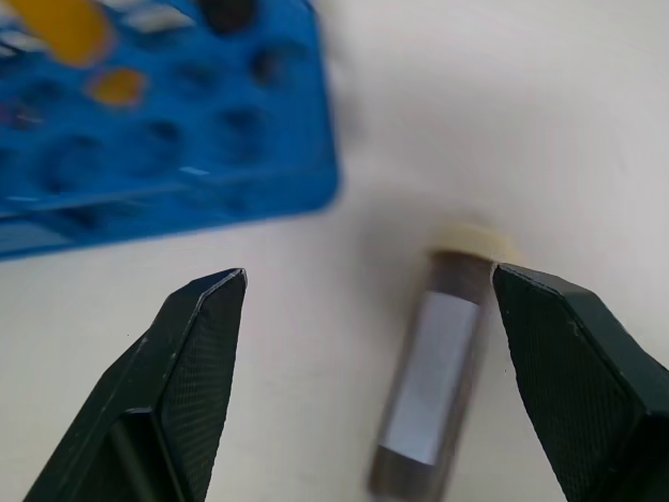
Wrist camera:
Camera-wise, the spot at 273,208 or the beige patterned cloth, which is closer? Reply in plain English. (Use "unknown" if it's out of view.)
unknown
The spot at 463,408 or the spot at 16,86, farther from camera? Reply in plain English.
Ranking the spot at 463,408 and the spot at 16,86 by depth, the farther comes out as the spot at 16,86.
